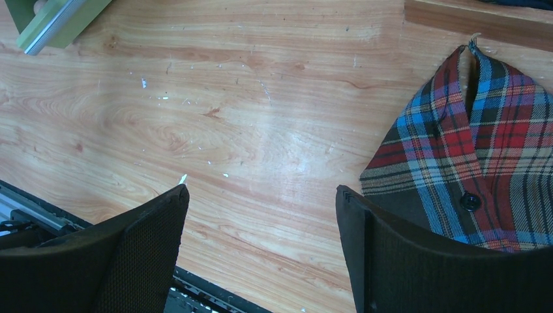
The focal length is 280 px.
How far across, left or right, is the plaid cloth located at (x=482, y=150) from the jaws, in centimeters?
15.5 right
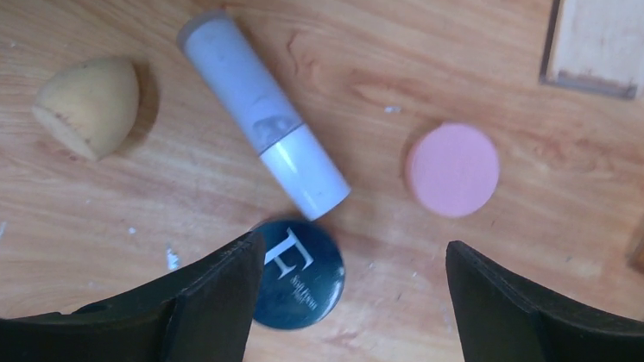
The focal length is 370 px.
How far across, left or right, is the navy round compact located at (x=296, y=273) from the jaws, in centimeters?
3.2 left
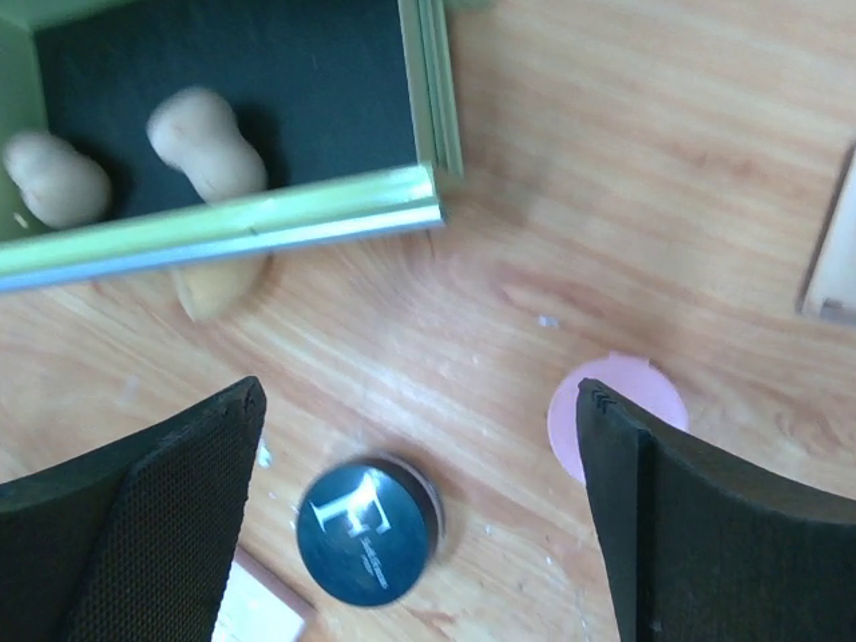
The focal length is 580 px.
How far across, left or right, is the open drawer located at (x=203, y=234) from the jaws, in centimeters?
8.8 left
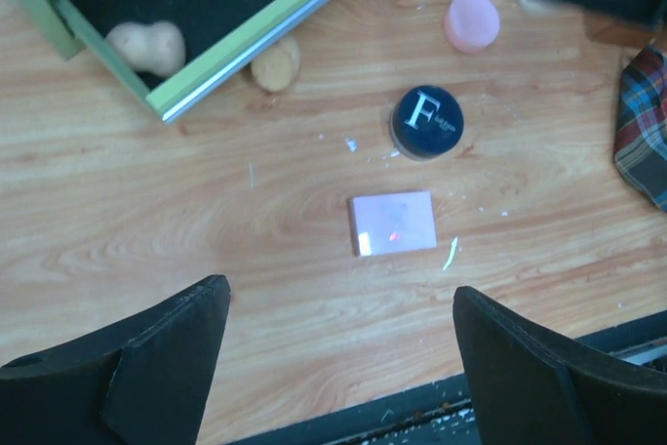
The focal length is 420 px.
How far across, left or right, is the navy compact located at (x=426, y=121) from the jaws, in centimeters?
7.1 right
